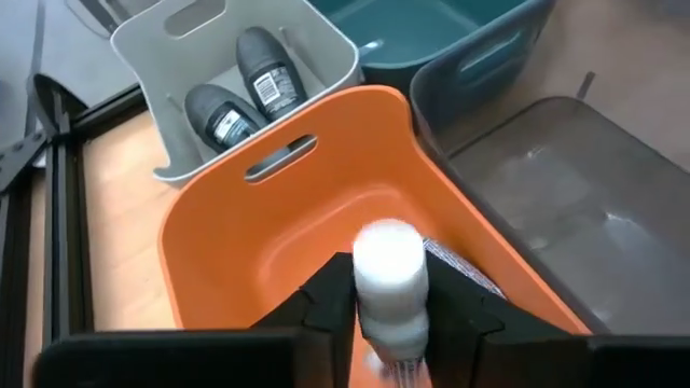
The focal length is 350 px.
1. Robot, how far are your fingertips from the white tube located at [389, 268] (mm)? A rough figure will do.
The gap is 32 millimetres.
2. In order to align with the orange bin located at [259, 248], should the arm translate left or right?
Pretty sure it's left.
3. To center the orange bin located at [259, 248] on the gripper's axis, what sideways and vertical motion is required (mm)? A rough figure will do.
It's 67 millimetres to the left and 52 millimetres down in the gripper's frame.
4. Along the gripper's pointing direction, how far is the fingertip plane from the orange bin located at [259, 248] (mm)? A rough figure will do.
That'd be 103 millimetres.
